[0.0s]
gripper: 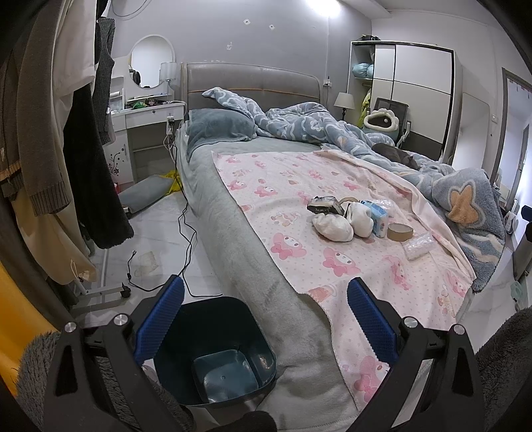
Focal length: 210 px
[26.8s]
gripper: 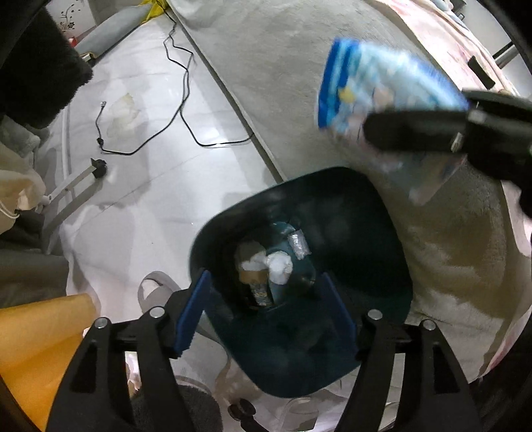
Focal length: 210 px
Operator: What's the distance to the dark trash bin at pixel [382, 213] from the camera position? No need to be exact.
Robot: 200 mm
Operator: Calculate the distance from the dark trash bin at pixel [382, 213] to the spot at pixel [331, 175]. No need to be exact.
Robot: 72 mm
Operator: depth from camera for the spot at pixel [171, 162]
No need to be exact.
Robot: 458 mm
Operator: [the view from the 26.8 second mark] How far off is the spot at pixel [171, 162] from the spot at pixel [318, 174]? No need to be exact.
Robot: 397 mm
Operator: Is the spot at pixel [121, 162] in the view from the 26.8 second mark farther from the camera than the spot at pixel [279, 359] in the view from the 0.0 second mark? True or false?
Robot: True
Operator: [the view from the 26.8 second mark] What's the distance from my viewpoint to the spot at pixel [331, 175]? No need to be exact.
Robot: 199 mm
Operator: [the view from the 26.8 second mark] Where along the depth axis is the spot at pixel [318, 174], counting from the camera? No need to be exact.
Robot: 197 mm
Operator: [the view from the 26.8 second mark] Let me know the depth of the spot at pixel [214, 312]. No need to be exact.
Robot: 182 mm
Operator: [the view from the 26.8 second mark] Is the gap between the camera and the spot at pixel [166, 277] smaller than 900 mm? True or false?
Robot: True
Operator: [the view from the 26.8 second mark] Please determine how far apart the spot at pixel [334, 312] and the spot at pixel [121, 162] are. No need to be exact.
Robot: 572 mm
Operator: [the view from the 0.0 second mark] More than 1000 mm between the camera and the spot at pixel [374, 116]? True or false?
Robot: True
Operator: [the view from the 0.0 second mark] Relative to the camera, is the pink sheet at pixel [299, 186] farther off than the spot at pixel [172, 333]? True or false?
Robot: True
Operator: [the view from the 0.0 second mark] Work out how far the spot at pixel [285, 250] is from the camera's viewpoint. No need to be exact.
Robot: 339 mm
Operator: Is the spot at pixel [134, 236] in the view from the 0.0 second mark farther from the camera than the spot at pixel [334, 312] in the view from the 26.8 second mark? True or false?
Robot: True
